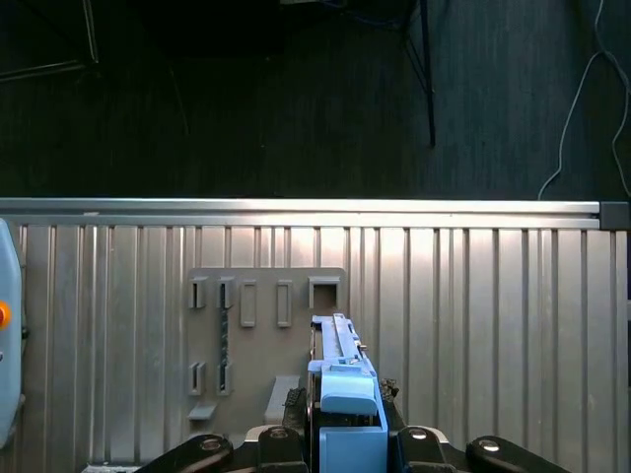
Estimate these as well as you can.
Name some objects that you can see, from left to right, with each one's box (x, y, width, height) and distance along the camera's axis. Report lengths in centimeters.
1. gray plastic board: [186, 268, 162, 167], 50.6 cm
2. black metal stand: [402, 0, 34, 147], 131.2 cm

